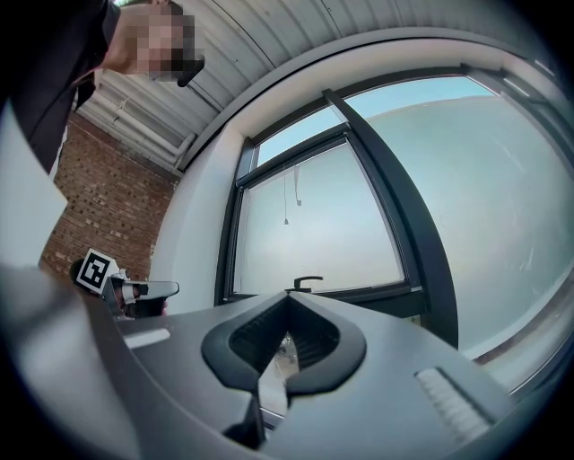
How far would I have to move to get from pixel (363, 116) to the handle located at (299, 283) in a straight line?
102.7cm

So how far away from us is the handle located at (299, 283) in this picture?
50.5cm

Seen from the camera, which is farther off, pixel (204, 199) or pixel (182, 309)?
pixel (204, 199)

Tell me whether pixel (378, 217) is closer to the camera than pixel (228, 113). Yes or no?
yes

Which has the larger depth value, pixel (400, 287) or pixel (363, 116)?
pixel (363, 116)

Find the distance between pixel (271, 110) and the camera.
102.3cm

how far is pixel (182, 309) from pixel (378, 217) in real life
91.6cm

